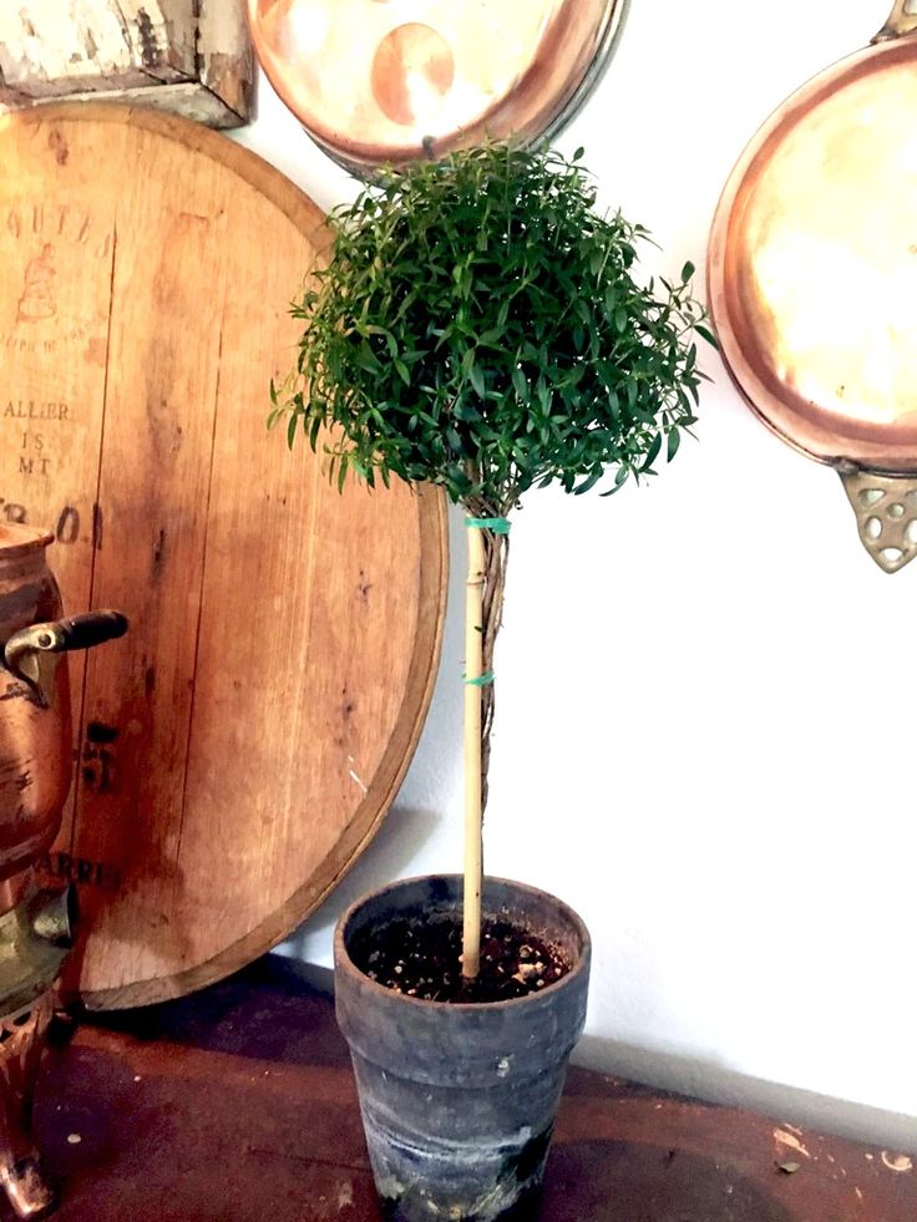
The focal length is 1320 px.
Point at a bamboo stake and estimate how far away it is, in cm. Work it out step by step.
Location: (474, 757)
Opposite edges: (470, 978), (474, 526)
Size in the image = sqrt((474 - 470)^2 + (978 - 526)^2) = 452 px
Actual size: about 27.5 cm
Distance from the camera = focal length * actual size / size in the image = 1320 * 27.5 / 452 = 80.3 cm
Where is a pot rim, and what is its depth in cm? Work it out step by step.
Location: (464, 1007)
Opposite edges: (334, 942), (591, 957)
Size in the image = sqrt((591 - 334)^2 + (957 - 942)^2) = 257 px
Actual size: about 15.4 cm
Distance from the camera = focal length * actual size / size in the image = 1320 * 15.4 / 257 = 79.1 cm
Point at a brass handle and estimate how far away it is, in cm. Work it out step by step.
Location: (76, 632)
Opposite edges: (6, 644), (126, 623)
Size in the image = sqrt((126 - 6)^2 + (644 - 623)^2) = 122 px
Actual size: about 7.2 cm
Distance from the camera = focal length * actual size / size in the image = 1320 * 7.2 / 122 = 77.9 cm
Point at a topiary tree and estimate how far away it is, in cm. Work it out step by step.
Location: (489, 369)
Opposite edges: (470, 979), (495, 145)
Size in the image = sqrt((495 - 470)^2 + (979 - 145)^2) = 834 px
Actual size: about 45.2 cm
Distance from the camera = focal length * actual size / size in the image = 1320 * 45.2 / 834 = 71.5 cm
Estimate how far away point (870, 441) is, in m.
0.838
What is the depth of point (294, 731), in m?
0.976
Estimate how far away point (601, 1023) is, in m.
0.996
